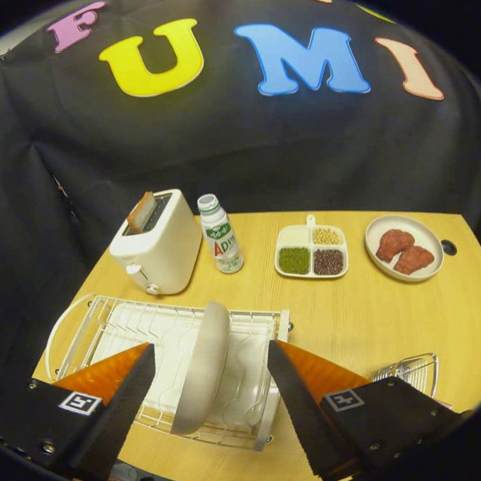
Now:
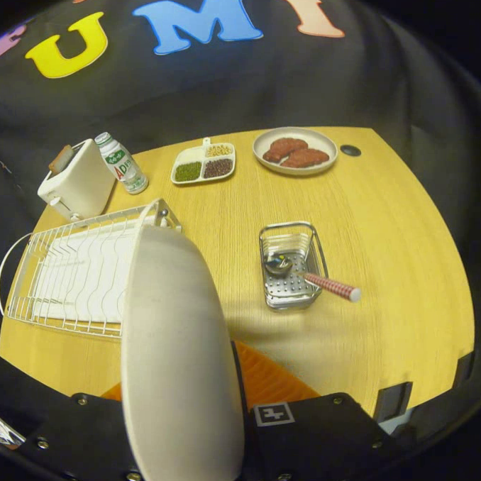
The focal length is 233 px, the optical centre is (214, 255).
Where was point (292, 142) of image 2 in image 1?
[401, 236]
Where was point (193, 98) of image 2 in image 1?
[296, 159]
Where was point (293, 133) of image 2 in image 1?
[401, 224]
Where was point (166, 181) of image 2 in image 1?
[266, 265]
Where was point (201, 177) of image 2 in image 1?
[311, 271]
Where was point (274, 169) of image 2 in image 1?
[387, 271]
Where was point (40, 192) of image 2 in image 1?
[114, 251]
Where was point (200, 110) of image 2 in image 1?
[300, 174]
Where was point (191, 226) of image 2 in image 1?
[300, 332]
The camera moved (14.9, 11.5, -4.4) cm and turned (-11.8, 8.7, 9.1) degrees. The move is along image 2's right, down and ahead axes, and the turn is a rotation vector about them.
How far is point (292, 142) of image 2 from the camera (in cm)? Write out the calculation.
Same point in image 1: (401, 236)
Lens distortion: too large to triangulate
Estimated depth ≈ 47.2 cm
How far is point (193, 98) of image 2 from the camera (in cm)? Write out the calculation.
Same point in image 1: (296, 159)
Lens distortion: too large to triangulate
Estimated depth ≈ 55.7 cm
